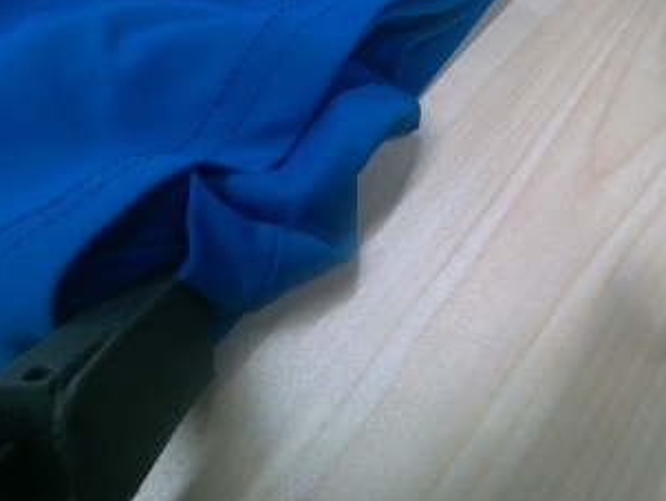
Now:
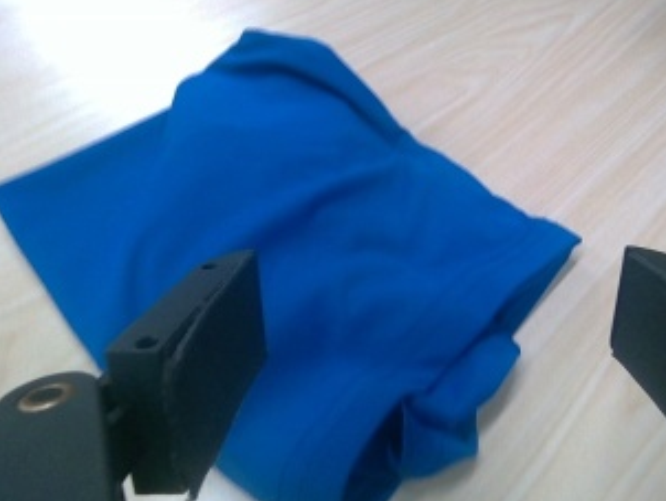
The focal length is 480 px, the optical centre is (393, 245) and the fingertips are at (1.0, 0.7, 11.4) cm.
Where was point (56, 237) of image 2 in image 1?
out of view
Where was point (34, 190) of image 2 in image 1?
out of view
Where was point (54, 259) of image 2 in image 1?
out of view
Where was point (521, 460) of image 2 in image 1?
[430, 265]
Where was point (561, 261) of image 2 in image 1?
out of view
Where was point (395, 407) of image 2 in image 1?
[173, 180]
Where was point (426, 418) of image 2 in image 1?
[252, 207]
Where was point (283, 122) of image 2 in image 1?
out of view
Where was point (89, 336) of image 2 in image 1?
out of view
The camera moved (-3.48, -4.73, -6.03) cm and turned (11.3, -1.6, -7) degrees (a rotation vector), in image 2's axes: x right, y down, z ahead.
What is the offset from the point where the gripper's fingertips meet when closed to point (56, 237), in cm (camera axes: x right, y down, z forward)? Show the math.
In image 1: out of view, so can't triangulate
Estimated depth ≈ 20.1 cm
Right of the camera ≈ -14.3 cm
Down from the camera ≈ -0.3 cm
Offset = (right, down, depth) - fingertips = (-14.3, -0.3, 20.1) - (1.0, 0.7, 11.4) = (-15.3, -1.0, 8.7) cm
Between the fingers? no
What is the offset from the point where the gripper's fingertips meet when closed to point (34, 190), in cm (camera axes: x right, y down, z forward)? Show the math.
In image 1: out of view, so can't triangulate
Estimated depth ≈ 21.0 cm
Right of the camera ≈ -15.9 cm
Down from the camera ≈ -2.4 cm
Offset = (right, down, depth) - fingertips = (-15.9, -2.4, 21.0) - (1.0, 0.7, 11.4) = (-16.9, -3.1, 9.6) cm
Between the fingers? no
